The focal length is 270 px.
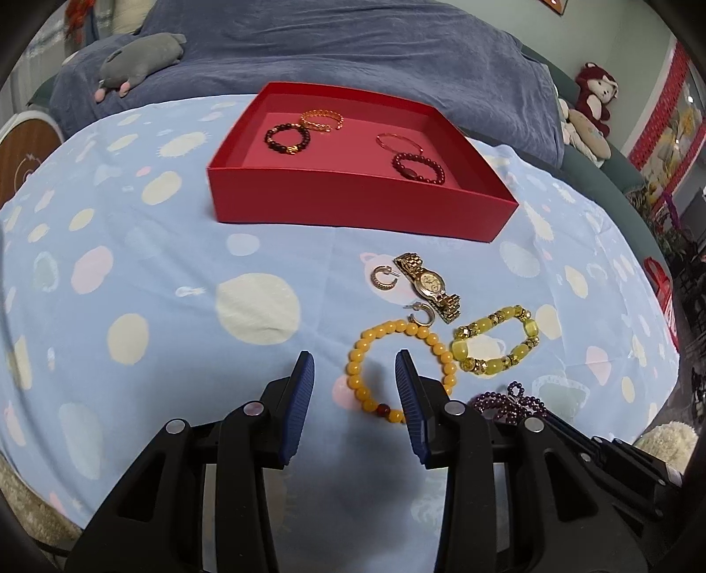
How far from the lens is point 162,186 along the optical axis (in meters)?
0.197

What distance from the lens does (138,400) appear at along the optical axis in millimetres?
103

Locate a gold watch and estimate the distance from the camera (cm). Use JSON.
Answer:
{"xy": [428, 282], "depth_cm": 18.3}

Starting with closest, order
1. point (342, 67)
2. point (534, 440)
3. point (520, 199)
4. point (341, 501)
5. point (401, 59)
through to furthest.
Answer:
point (534, 440)
point (341, 501)
point (520, 199)
point (342, 67)
point (401, 59)

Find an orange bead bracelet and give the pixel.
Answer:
(375,348)

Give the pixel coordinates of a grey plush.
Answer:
[141,57]

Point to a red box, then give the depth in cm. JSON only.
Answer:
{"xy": [353, 203], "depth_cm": 18.3}

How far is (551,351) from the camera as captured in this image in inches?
6.85

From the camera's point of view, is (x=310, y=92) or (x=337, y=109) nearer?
(x=310, y=92)

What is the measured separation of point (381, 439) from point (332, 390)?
1.46 inches

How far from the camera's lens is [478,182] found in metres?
0.244

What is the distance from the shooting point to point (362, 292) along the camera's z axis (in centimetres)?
17.4

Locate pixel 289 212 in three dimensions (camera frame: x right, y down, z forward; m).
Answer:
(-0.045, -0.052, 0.184)

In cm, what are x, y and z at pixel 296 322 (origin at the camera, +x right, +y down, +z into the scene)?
(-3.3, 2.1, 15.2)

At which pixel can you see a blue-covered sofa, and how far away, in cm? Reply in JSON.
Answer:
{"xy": [353, 53], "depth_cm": 82.2}

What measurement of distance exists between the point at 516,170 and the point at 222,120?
0.451 metres

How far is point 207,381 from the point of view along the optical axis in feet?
0.398

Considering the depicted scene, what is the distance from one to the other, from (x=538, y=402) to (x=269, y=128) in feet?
1.242

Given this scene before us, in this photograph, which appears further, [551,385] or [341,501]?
[551,385]

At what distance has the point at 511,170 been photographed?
0.340 m

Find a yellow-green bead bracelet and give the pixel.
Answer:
[494,340]

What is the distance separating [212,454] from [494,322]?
18.6cm

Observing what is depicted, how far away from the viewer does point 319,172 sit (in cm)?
15.8
